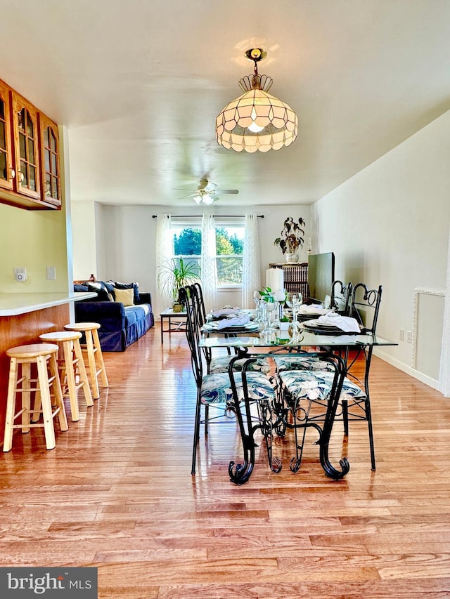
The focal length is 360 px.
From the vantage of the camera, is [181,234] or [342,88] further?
[181,234]

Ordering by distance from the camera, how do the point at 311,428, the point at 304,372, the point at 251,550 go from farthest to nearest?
the point at 311,428 → the point at 304,372 → the point at 251,550

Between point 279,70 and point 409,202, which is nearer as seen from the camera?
point 279,70

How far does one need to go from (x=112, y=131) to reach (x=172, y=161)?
3.63 ft

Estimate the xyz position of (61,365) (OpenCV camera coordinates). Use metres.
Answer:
(-1.35, 0.55, 2.98)

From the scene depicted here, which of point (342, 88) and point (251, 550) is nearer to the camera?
point (251, 550)

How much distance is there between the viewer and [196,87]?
8.55ft

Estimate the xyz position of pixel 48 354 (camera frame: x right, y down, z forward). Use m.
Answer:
(-1.16, 0.36, 2.37)

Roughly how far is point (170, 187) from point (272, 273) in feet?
12.6

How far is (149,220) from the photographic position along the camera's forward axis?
764 centimetres

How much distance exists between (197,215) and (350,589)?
279 inches

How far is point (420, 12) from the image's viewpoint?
6.04ft

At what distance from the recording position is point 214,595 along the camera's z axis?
123 cm

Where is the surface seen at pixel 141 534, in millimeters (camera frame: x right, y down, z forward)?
(-350, 989, 1513)

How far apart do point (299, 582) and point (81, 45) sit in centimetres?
284

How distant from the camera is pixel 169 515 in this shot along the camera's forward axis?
1634 millimetres

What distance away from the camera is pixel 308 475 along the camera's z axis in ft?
6.43

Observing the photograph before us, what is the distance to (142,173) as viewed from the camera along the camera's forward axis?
4953 millimetres

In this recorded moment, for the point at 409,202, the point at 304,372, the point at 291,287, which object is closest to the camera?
the point at 304,372

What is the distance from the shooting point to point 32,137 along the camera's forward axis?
2928 mm

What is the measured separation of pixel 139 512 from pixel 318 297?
4.87 meters

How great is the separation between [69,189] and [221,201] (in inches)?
167

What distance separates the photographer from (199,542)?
1.47 metres
